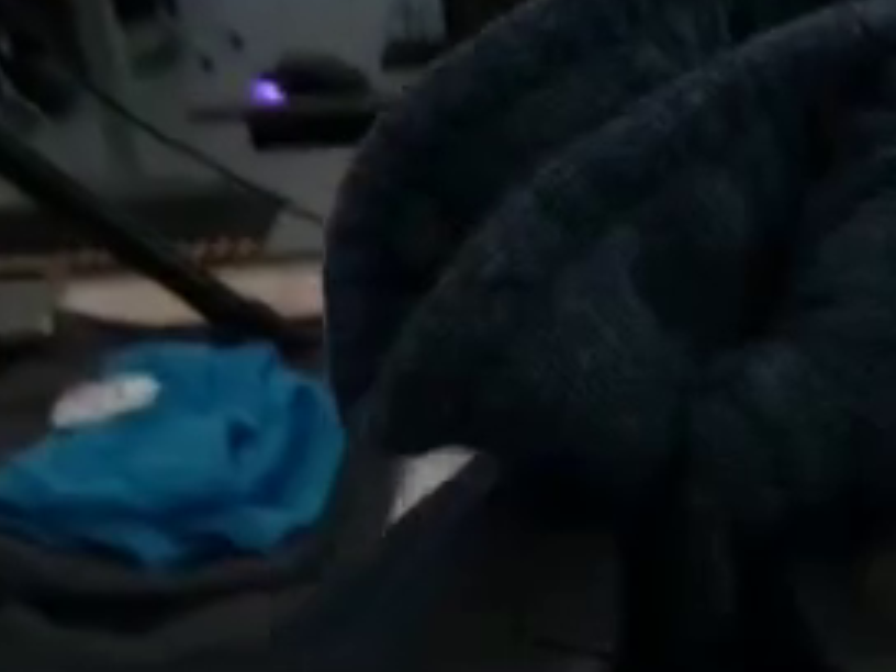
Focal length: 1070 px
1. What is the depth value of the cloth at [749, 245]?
9.7cm from the camera.
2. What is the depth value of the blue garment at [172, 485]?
50.0cm from the camera.
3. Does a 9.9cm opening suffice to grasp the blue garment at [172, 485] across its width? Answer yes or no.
No.
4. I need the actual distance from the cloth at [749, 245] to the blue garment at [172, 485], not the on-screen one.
roughly 45.8cm
